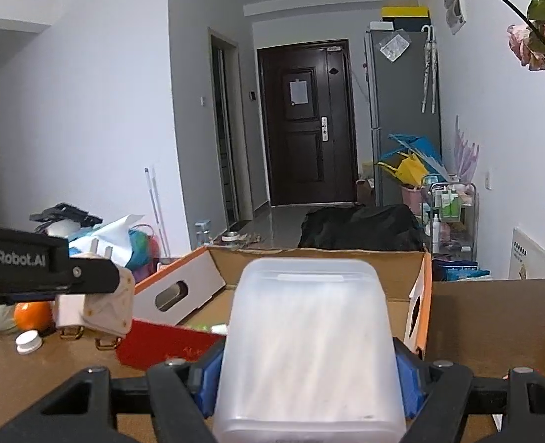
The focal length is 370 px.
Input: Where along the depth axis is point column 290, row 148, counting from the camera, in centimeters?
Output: 478.7 cm
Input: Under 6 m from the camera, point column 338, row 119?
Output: yes
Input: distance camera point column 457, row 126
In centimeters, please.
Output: 210.8 cm
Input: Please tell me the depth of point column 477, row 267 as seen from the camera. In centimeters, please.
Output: 172.8 cm
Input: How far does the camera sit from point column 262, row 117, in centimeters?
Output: 476.6 cm
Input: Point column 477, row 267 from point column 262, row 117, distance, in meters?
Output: 3.644 m
